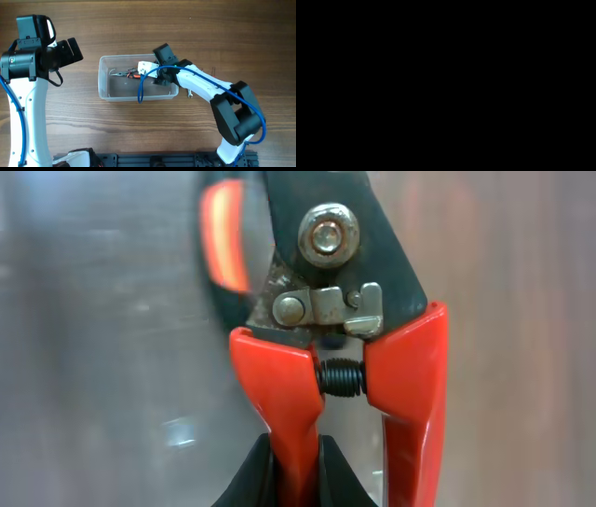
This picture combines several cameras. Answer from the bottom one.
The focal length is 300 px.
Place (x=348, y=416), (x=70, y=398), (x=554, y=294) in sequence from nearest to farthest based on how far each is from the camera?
(x=70, y=398) → (x=348, y=416) → (x=554, y=294)

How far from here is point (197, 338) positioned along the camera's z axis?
113 millimetres

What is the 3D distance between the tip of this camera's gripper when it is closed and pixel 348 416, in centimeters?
4.4

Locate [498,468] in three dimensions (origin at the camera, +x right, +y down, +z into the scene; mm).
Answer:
(108, 70, 159)

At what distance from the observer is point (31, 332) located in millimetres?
98

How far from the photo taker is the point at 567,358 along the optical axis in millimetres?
169

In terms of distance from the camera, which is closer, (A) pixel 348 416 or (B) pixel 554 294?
(A) pixel 348 416

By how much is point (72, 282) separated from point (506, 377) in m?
0.198

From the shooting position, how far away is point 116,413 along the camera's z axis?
0.106 metres

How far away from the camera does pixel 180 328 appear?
0.364ft

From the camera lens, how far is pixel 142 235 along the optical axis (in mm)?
106

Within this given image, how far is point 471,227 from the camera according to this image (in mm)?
146

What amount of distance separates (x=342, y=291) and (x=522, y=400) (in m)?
0.154

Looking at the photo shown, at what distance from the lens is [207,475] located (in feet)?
0.382

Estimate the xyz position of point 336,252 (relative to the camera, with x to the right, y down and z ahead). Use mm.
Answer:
(8, -17, 61)

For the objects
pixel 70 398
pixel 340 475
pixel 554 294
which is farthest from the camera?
pixel 554 294

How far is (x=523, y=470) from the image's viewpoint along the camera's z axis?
0.537 ft

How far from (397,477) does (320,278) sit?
0.178ft

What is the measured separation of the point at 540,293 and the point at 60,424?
226 millimetres

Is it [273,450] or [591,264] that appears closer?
[273,450]

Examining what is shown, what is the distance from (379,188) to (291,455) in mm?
116

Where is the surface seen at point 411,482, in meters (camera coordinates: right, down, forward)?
(0.029, 0.036, 0.075)

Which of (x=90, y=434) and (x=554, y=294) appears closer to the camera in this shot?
(x=90, y=434)

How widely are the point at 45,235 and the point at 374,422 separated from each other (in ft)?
0.468

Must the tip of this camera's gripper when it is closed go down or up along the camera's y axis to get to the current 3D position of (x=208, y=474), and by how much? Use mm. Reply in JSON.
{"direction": "down", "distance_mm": 18}

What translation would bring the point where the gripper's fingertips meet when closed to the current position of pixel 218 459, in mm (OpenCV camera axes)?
(-30, 12, 23)

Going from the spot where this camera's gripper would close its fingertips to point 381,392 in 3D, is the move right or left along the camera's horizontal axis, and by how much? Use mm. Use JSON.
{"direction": "right", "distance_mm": 20}
